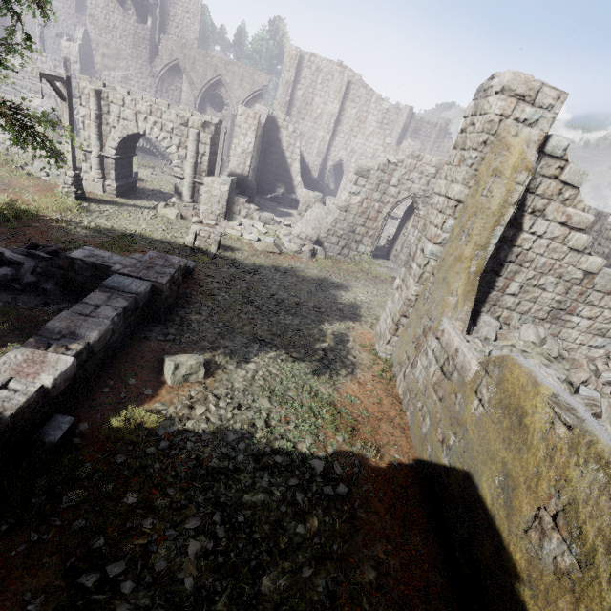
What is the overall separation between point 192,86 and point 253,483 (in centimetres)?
3638

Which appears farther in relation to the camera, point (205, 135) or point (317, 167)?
point (317, 167)

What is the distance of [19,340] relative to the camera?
606cm

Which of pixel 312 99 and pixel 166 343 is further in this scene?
pixel 312 99

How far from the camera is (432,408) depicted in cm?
614

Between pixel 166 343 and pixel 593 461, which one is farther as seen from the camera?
pixel 166 343

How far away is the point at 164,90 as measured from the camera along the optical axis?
30.0 meters

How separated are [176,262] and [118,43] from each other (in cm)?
4198

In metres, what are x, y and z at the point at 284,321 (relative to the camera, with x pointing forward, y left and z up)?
(9.62, 0.65, -0.50)

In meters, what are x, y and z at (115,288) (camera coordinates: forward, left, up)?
(6.68, 4.15, 0.37)

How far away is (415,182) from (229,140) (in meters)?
19.2

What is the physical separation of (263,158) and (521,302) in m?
21.9

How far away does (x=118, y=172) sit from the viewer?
16.1 metres

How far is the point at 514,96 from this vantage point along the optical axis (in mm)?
6285

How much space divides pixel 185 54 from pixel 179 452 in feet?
119

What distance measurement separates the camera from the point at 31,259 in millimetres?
7863

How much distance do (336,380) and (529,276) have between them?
5938 mm

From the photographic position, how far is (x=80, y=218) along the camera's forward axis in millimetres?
12617

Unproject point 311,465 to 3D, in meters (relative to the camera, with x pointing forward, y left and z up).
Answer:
(5.40, -0.11, -2.83)

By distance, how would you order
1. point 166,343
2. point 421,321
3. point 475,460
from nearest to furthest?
point 475,460 < point 166,343 < point 421,321

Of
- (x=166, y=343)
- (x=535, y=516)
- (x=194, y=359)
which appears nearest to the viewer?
(x=535, y=516)

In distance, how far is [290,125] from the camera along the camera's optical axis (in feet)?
76.6

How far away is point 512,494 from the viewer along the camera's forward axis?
3.87m
